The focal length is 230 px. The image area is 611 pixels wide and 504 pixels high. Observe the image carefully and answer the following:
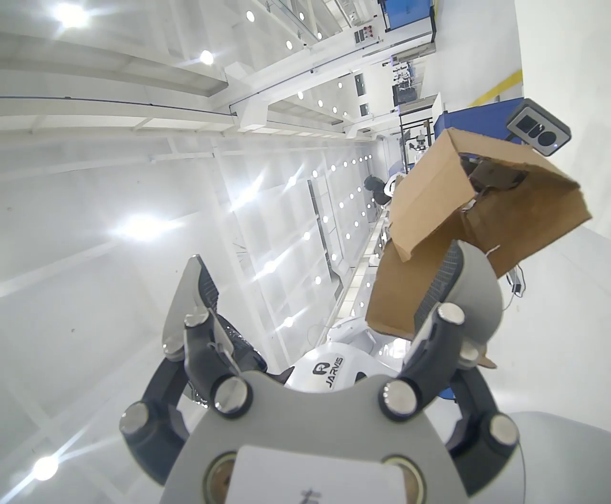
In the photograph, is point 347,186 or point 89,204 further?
point 347,186

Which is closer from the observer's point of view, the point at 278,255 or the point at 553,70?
the point at 553,70

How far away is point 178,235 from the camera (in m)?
3.75

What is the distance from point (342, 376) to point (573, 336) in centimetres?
188.7

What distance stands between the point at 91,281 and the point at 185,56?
3764mm

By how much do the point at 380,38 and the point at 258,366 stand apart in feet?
19.45

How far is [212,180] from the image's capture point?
429.9 cm

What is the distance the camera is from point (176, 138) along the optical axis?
12.648ft

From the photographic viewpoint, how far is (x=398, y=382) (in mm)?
61

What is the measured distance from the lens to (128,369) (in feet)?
9.95

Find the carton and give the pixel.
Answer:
[477,215]

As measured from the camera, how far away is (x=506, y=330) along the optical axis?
2370 millimetres

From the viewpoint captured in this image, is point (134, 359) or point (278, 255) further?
point (278, 255)

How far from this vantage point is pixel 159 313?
134.70 inches

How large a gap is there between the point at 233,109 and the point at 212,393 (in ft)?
18.12

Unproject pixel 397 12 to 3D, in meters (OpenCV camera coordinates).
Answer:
(1.588, -4.529, 4.184)

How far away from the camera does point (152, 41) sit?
3.09 m

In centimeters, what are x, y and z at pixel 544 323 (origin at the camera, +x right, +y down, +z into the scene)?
(176.9, 60.7, 171.2)
